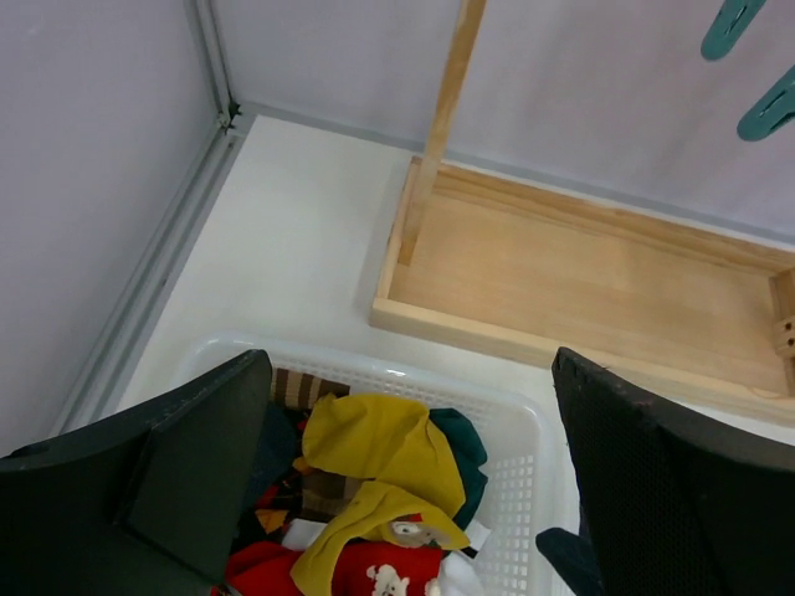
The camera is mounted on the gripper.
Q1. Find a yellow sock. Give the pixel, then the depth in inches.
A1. (369, 437), 17.8 in

